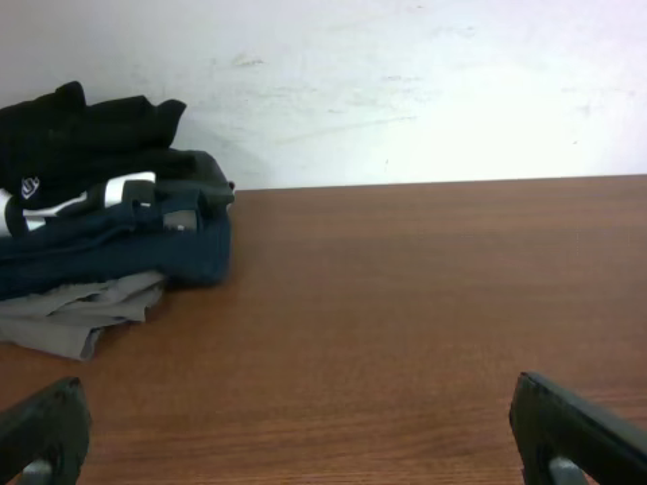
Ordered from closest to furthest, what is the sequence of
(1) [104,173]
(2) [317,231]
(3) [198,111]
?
(1) [104,173]
(2) [317,231]
(3) [198,111]

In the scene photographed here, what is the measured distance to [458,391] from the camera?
0.310 meters

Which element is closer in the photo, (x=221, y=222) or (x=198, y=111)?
(x=221, y=222)

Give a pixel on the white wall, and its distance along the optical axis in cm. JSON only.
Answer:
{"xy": [410, 81], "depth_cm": 57.0}

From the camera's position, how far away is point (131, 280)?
36.4 cm

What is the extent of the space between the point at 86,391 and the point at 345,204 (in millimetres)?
373

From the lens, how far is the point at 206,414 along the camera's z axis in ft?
0.956

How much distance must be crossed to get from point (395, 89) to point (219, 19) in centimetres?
23.6

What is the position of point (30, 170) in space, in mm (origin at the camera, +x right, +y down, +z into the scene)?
(-262, -64, 376)

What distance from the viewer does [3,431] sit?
67 millimetres

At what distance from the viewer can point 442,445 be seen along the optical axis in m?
0.274

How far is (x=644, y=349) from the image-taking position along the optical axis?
348 mm

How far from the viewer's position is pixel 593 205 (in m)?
0.571

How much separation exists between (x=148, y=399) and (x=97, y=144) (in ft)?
0.838

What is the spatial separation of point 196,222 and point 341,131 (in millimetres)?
279

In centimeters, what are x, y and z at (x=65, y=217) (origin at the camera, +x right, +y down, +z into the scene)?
(-22.8, -2.2, 37.4)

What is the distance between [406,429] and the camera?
0.283 meters

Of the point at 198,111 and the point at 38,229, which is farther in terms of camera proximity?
the point at 198,111
